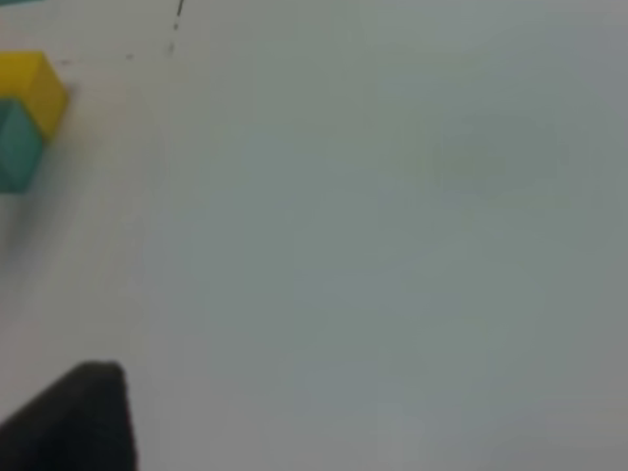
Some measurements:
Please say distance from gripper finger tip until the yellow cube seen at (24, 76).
The yellow cube seen at (24, 76) sits 39.8 cm from the gripper's fingertips.
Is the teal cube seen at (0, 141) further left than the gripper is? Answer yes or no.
Yes.
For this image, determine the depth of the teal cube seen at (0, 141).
The camera's distance to the teal cube seen at (0, 141) comes out to 42.6 cm.
